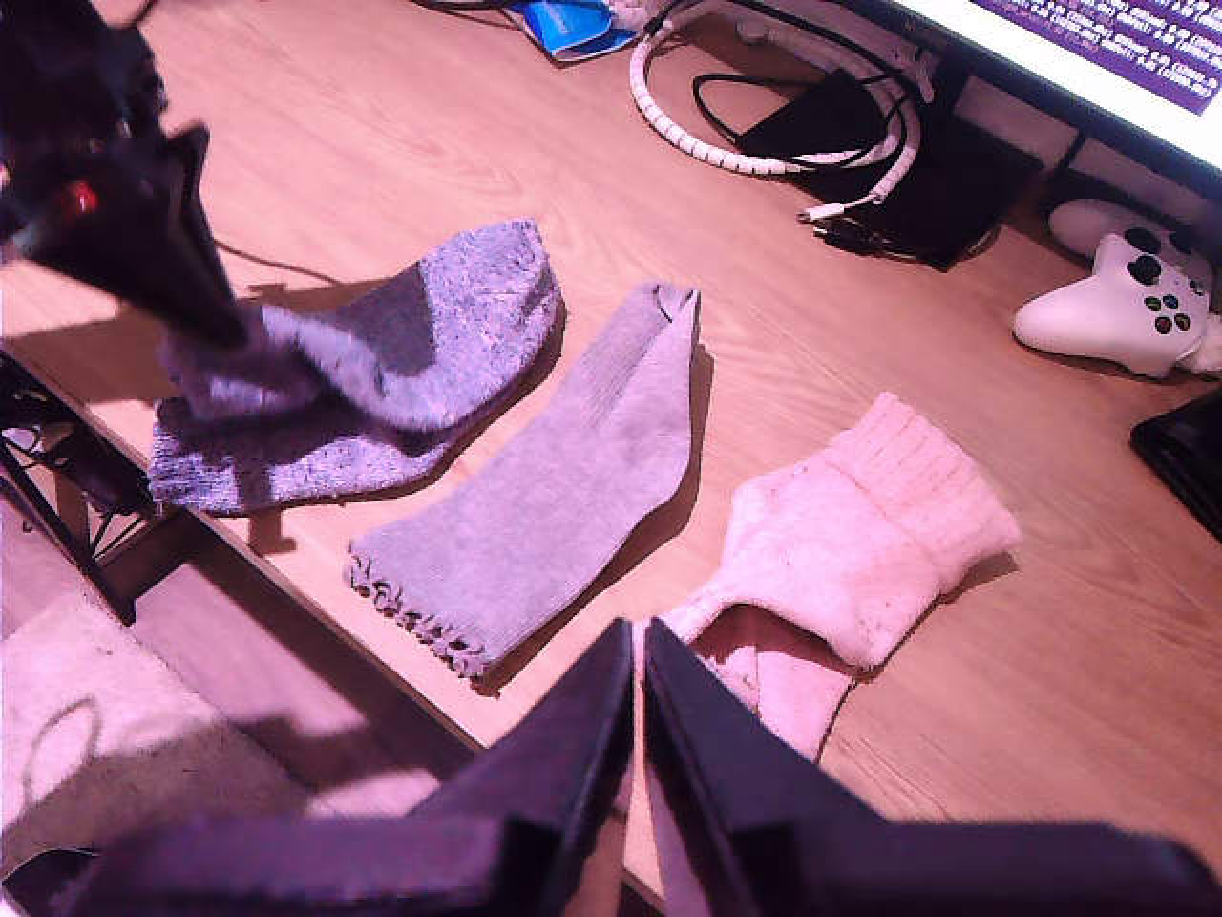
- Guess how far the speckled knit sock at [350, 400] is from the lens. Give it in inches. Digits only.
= 16.6
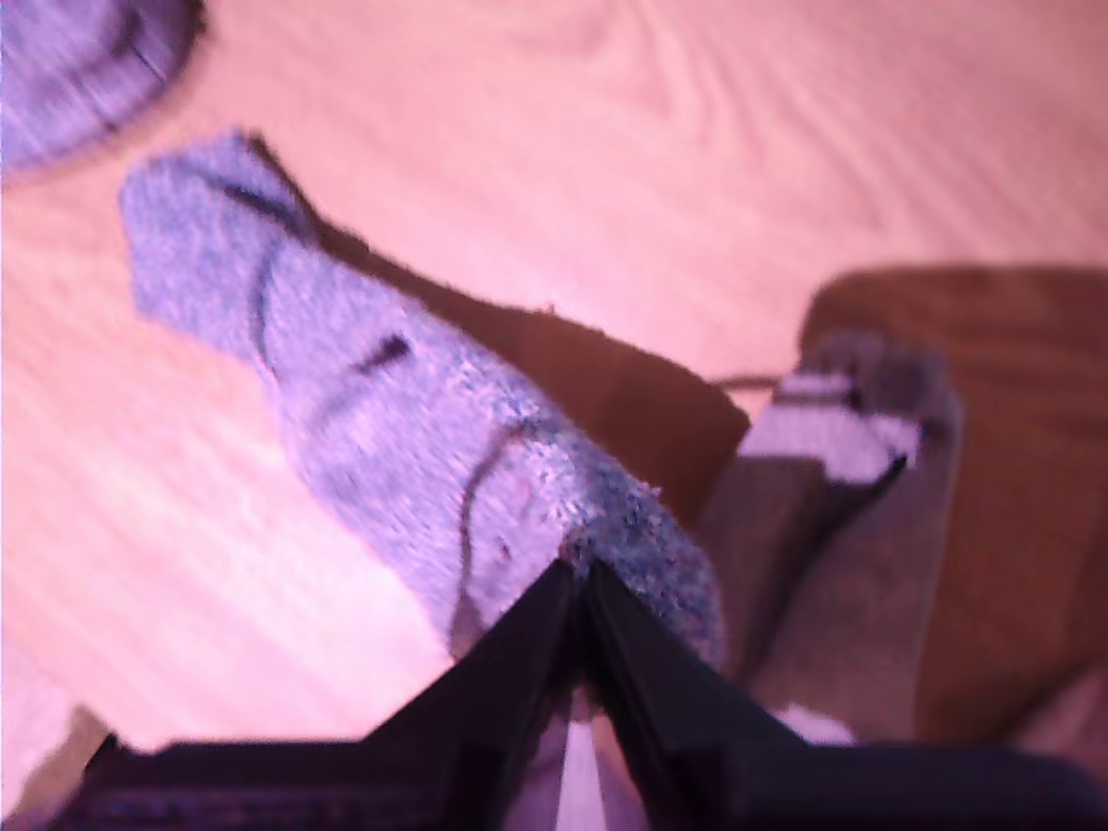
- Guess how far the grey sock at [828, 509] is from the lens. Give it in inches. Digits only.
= 7.8
